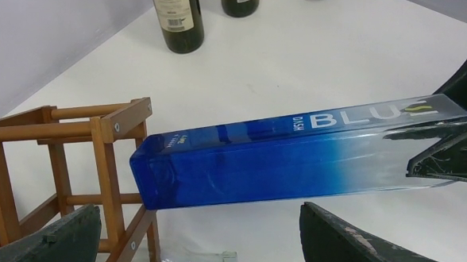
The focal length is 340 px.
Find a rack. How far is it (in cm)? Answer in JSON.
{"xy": [114, 123], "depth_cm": 27.9}
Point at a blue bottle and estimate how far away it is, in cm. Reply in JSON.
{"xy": [334, 152], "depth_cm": 27.0}
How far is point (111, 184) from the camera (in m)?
0.28
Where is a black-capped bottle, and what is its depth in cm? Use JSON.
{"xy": [179, 24], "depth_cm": 57.2}
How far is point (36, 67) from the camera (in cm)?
62.9
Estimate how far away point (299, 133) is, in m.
0.28
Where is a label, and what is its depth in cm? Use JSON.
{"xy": [171, 0], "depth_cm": 53.2}
